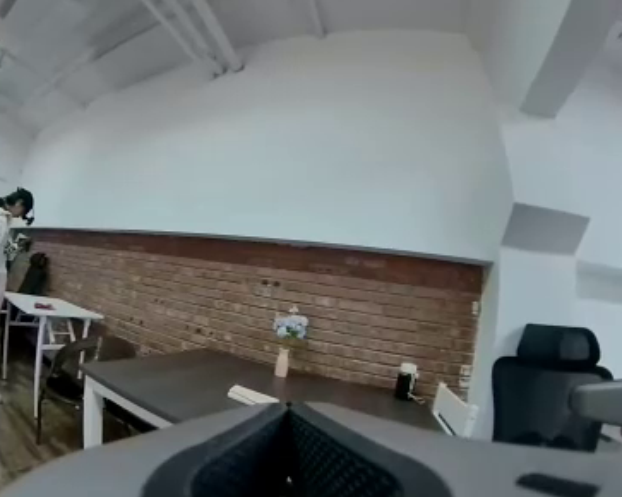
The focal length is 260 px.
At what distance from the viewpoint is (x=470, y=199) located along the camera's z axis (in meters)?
1.174

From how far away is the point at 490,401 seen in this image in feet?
2.811

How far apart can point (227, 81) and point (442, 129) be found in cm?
155.7

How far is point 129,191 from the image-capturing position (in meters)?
1.708

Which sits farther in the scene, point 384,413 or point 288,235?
point 288,235

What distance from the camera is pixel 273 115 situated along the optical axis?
1.556 metres

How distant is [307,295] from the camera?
135.8 cm

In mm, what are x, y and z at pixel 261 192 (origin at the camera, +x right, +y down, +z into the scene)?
(-274, -316, 1421)

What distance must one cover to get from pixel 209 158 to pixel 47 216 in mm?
2269

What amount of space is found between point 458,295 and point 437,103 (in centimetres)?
106.4

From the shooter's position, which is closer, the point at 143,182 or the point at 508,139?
the point at 508,139

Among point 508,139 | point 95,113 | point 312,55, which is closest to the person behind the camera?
point 508,139

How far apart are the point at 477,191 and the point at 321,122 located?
91.8 centimetres

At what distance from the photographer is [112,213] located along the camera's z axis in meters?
1.703

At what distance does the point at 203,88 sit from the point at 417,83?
1572 mm

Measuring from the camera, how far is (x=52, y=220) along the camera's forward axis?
196.6cm

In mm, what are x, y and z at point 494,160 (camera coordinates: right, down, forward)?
(953, -467, 1196)

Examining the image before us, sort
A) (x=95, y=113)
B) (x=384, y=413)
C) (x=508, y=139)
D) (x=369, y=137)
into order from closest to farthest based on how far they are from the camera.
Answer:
(x=384, y=413), (x=508, y=139), (x=369, y=137), (x=95, y=113)

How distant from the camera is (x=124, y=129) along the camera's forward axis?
1964 millimetres

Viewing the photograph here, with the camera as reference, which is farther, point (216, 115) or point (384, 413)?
point (216, 115)

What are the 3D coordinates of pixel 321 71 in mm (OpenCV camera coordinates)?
(90, -1191, 1581)

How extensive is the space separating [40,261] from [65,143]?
1.514m

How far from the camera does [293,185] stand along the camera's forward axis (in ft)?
4.549
